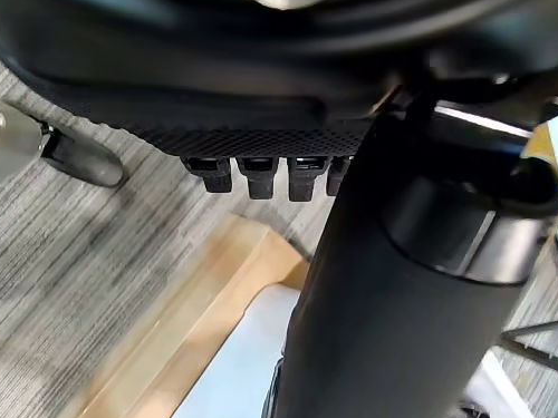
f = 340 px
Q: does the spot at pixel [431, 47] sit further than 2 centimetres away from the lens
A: Yep.
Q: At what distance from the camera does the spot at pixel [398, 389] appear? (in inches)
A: About 2.4 inches.
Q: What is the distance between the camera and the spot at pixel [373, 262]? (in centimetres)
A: It's about 5.4 centimetres away.
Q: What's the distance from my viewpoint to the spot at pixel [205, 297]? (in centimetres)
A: Approximately 50.4 centimetres.
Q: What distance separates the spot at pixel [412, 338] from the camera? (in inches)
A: Roughly 2.2 inches.
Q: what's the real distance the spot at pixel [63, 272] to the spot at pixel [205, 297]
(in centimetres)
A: Straight line: 23.6 centimetres.
